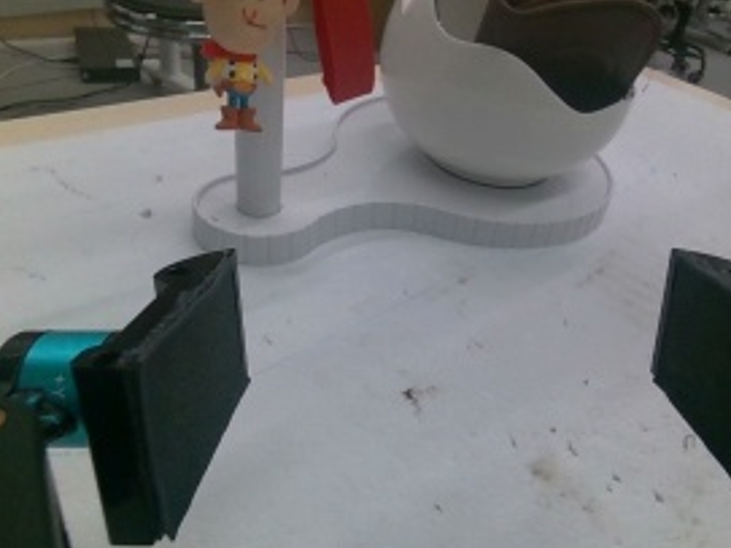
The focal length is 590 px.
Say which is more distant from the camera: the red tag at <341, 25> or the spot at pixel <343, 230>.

spot at pixel <343, 230>

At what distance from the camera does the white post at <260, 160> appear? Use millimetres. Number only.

254

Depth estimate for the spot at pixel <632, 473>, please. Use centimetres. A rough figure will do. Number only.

19

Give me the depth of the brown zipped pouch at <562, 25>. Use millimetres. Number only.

244

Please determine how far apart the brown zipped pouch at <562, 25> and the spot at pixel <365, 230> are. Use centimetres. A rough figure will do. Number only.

13

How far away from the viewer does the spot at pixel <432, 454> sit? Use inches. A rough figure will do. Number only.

7

